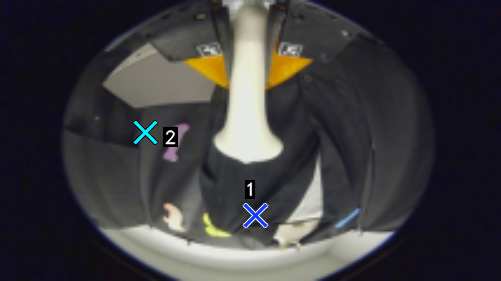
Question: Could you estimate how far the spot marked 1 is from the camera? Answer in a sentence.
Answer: I'd estimate 0.197m.

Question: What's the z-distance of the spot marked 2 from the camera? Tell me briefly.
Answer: 0.716m, roughly.

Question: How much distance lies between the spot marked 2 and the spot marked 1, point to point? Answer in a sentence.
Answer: The distance is about 0.962m.

